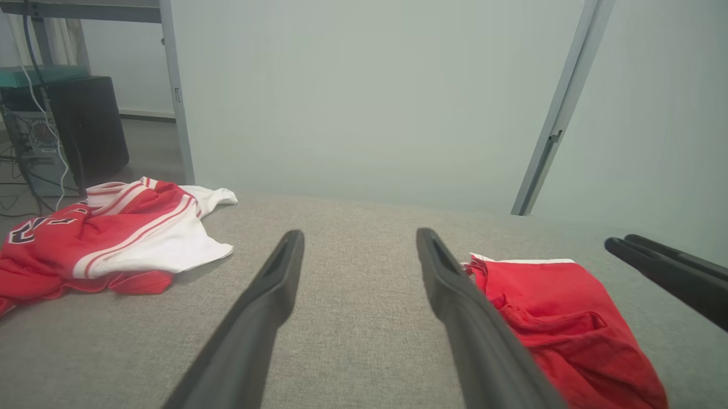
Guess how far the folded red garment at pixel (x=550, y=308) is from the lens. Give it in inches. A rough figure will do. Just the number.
9
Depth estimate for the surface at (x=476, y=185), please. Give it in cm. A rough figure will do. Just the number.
82
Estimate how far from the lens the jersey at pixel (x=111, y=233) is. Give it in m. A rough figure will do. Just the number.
0.30
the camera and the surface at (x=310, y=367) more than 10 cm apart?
Yep
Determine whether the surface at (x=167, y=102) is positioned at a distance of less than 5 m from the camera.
Yep
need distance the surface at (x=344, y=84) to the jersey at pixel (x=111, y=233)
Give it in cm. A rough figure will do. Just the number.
57
